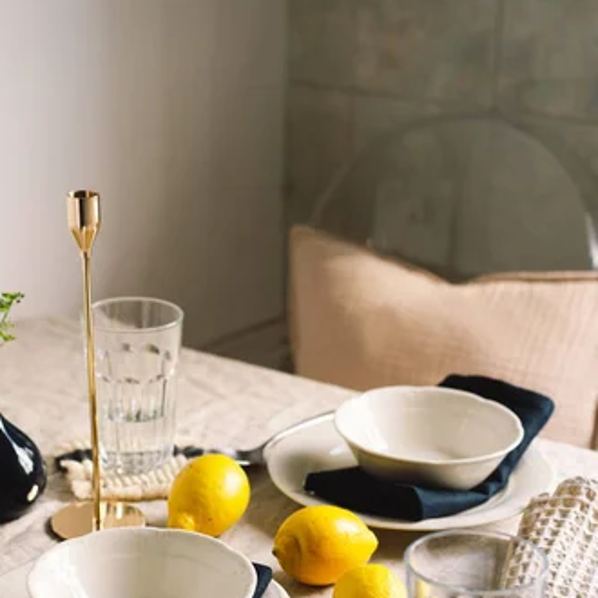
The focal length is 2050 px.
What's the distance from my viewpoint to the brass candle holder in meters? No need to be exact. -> 1.6 m or so.
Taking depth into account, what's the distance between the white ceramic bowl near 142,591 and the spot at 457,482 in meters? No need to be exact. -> It comes to 0.3 m.
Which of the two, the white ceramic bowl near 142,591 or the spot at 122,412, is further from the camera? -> The spot at 122,412 is more distant.
